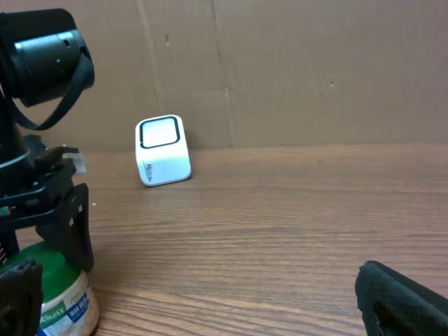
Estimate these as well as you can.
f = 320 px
sideways and vertical correction to aim the gripper at the green-lidded jar?
A: 11.8 centimetres to the right, then 15.7 centimetres up
B: 11.8 centimetres to the left, then 15.7 centimetres down
C: 11.8 centimetres to the right, then 15.7 centimetres down
D: 11.8 centimetres to the left, then 15.7 centimetres up
B
For this image, determine the depth of the green-lidded jar.
A: 12.5 centimetres
B: 26.5 centimetres
B
